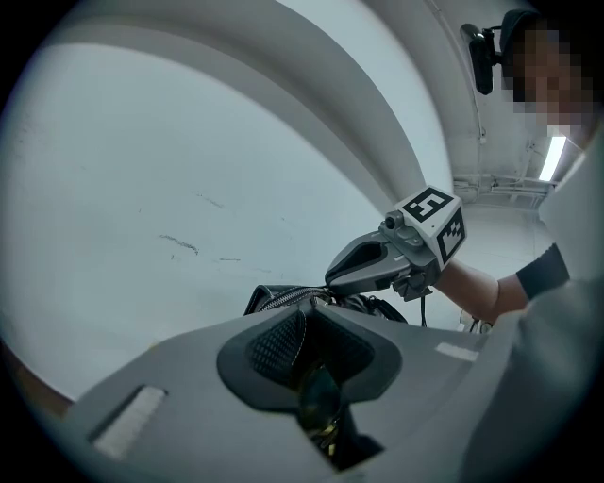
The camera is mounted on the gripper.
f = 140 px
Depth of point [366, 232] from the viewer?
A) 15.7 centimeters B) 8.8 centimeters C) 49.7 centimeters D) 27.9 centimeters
C
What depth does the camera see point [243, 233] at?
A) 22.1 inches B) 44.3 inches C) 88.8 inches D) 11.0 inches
D
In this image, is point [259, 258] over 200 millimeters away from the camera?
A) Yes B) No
A
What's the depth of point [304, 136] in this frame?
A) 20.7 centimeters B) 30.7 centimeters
B
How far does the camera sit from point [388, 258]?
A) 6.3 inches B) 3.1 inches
A
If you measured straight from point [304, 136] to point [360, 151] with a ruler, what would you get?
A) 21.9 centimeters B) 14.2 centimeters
A
